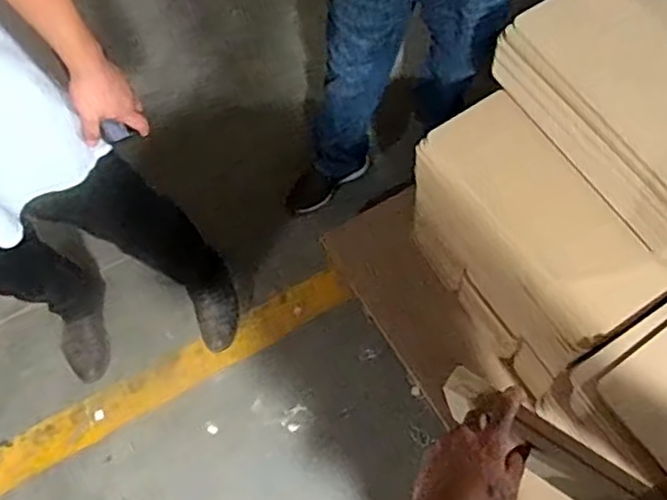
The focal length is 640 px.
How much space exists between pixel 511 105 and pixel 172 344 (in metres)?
1.077

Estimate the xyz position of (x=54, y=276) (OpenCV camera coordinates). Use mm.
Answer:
(-646, 63, 1613)

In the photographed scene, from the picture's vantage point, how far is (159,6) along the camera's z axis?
2.191 m

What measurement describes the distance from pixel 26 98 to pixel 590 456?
886 millimetres

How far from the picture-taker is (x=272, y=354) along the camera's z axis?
1687 mm

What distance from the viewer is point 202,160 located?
1978mm

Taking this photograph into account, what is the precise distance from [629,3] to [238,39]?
1.539 meters

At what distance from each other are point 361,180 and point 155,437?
882 mm

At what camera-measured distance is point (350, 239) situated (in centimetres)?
176.1

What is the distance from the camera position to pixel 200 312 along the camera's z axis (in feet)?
5.635

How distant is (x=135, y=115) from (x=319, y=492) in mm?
951

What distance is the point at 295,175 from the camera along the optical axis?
1.889 m

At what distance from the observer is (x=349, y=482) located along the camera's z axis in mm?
1549

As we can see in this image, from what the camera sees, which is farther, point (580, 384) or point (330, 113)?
point (330, 113)

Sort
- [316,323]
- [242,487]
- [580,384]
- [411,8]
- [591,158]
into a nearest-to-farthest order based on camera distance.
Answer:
[580,384], [591,158], [411,8], [242,487], [316,323]

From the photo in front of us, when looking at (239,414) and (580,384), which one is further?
(239,414)

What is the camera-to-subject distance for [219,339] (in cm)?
172.1

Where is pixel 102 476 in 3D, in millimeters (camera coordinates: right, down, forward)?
(-540, 540, 1608)

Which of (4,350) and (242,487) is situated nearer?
(242,487)

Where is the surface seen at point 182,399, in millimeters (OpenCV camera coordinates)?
(-371, 378, 1678)

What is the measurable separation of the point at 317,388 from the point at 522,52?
3.156 ft

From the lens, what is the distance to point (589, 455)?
55.7 centimetres

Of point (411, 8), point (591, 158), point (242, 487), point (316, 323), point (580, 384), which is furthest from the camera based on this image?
point (316, 323)
